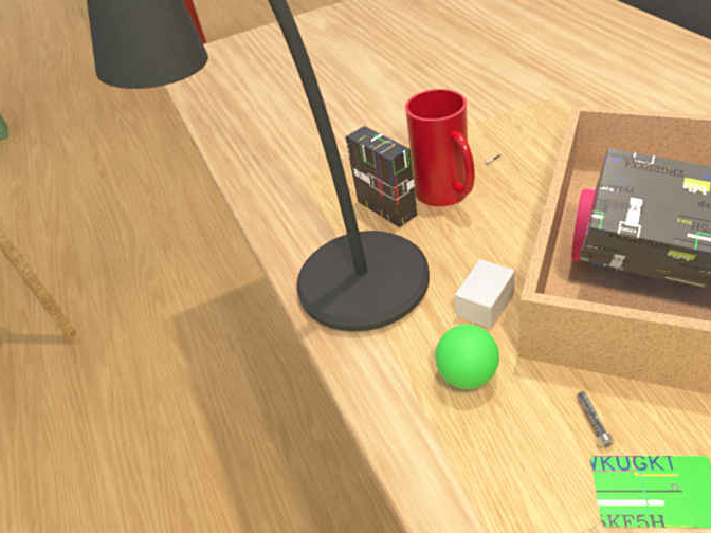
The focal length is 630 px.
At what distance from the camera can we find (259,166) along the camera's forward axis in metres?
0.82

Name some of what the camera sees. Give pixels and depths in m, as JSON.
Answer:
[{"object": "card", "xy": [658, 492], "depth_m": 0.438}, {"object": "mug", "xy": [439, 147], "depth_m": 0.653}, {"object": "bolt", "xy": [596, 422], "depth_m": 0.476}, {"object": "box", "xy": [677, 220], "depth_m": 0.459}]

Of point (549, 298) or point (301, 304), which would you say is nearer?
point (549, 298)

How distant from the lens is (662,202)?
0.47 m

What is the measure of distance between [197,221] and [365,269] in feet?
4.69

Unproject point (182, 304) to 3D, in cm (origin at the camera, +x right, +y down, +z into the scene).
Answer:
(-46.1, 10.0, 169.9)

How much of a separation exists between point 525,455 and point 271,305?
4.003 ft

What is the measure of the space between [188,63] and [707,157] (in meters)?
0.54

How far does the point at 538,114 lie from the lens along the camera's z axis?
814 mm

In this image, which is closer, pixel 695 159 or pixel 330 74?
pixel 695 159

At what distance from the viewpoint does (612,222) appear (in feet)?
1.54

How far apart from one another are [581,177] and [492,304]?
245 mm

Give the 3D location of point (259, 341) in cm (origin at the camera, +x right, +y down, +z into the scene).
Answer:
(-23.6, 18.4, 156.1)

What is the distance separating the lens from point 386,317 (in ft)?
1.91

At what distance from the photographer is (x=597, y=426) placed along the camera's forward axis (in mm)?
473

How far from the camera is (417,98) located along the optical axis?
2.215ft

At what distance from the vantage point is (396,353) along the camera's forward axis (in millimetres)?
567
